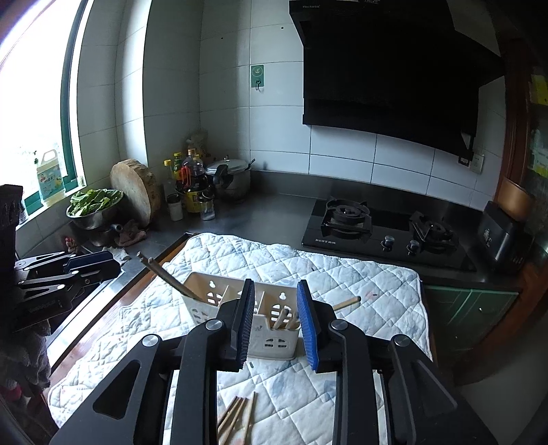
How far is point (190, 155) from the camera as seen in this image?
0.803 meters

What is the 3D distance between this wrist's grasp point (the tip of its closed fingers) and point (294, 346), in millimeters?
250

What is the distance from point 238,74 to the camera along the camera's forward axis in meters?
0.887

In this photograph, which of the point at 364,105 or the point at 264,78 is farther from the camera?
the point at 264,78

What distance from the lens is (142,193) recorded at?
0.683 metres

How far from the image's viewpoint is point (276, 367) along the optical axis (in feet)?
1.071

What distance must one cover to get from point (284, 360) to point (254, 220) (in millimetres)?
611

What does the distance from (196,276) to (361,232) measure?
656 millimetres

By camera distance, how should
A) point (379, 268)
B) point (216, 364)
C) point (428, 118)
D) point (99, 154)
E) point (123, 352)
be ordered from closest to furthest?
1. point (216, 364)
2. point (123, 352)
3. point (379, 268)
4. point (428, 118)
5. point (99, 154)

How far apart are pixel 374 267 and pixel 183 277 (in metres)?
0.545

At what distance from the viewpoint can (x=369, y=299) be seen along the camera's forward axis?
0.464 metres

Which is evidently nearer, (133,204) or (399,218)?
(133,204)

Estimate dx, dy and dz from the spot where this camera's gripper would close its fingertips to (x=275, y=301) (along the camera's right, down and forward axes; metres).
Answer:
(0.003, 0.076, 0.208)

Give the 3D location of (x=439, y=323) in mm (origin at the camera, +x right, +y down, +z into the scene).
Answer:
(689, 376, 610)

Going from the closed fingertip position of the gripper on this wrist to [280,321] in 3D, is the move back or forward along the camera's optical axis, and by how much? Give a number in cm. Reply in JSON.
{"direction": "forward", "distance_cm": 16.6}

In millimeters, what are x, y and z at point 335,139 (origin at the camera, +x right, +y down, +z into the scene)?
(308, -461, 933)

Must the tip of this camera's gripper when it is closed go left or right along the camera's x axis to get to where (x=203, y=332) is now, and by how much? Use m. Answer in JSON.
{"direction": "left", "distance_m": 0.030}

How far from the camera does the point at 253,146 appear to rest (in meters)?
1.081

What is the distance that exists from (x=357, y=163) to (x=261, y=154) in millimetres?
513

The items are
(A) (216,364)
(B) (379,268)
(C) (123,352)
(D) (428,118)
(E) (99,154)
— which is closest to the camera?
(A) (216,364)

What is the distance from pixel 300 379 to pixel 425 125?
1054mm

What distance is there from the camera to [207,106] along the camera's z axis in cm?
102.7

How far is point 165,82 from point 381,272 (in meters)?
1.206

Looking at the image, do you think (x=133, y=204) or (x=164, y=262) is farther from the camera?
(x=133, y=204)

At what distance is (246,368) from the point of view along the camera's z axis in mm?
325

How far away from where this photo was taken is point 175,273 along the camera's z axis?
539mm

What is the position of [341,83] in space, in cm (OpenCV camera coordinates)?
(30.1, -65.5, 71.5)
